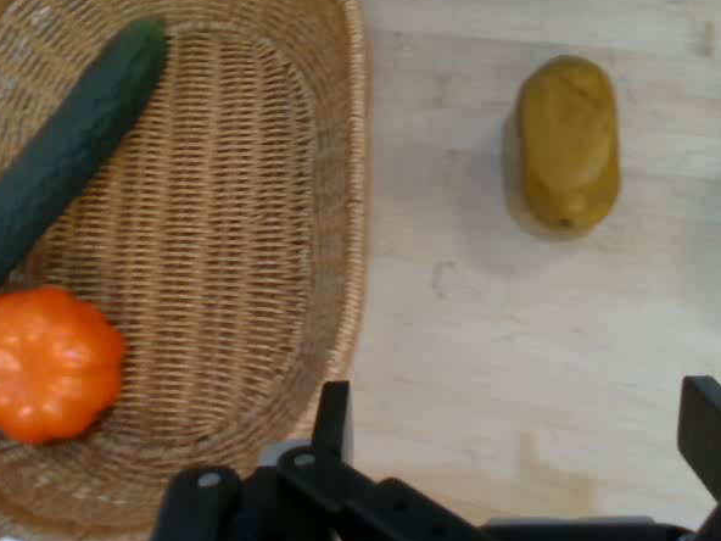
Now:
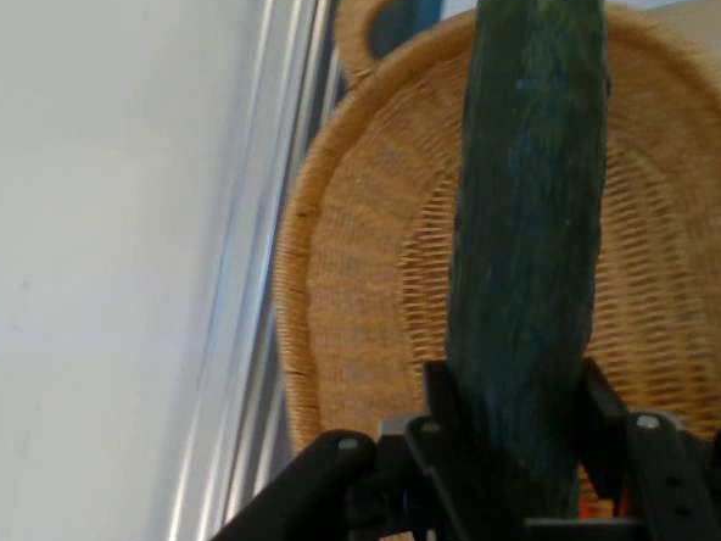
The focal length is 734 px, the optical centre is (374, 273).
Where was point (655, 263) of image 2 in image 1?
[288, 163]
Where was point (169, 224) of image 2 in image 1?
out of view
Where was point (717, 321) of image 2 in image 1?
[318, 216]
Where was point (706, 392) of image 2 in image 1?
[293, 275]
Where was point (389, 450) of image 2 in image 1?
on the gripper
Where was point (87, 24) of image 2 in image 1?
out of view
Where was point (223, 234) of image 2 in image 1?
out of view
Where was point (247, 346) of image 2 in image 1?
out of view
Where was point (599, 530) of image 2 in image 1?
on the gripper
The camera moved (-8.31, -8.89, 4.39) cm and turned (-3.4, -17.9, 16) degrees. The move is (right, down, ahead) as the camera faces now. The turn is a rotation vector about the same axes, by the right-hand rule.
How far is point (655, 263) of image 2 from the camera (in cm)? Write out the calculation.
Same point in image 1: (288, 163)
Lens distortion: small
Corrected for the turn = (288, 163) rotated by (3.4, 17.9, -16) degrees = (483, 114)
Shift in x = 483 - 655 = -172 px
Pixels from centre = 483 - 374 = 109 px
Depth = (focal length * move right - pixels from centre * move ahead) / shift = (734 * (-8.31) - 109 * 4.39) / (-172) = (-6099.54 - 478.51) / (-172) = -6578.05 / (-172) = 38.2 cm
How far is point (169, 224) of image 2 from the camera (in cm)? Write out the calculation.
Same point in image 1: out of view, so can't triangulate
Depth: about 59.3 cm
